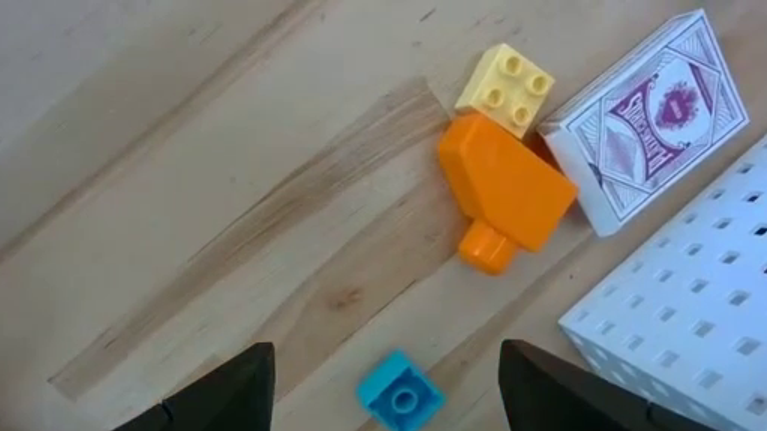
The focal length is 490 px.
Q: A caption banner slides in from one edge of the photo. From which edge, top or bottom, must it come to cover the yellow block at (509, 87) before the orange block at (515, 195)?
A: top
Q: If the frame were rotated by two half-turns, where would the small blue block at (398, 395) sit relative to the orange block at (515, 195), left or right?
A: left
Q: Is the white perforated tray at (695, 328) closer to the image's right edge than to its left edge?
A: yes
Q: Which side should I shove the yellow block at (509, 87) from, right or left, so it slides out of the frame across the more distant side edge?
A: right
